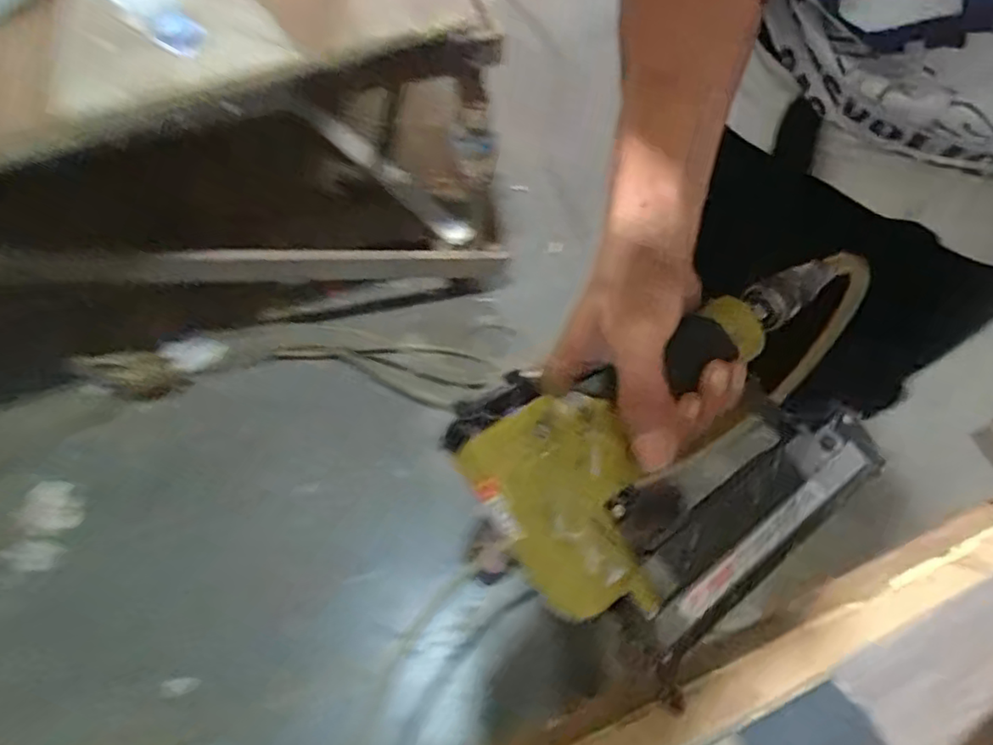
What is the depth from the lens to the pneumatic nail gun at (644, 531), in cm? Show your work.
Opposite edges: (476, 577), (866, 430)
True size across the line of sight ≈ 20.8 cm
Size in the image = sqrt((866 - 476)^2 + (577 - 430)^2) = 417 px
Focal length ≈ 660 px
Distance = focal length * true size / size in the image = 660 * 20.8 / 417 = 32.9 cm
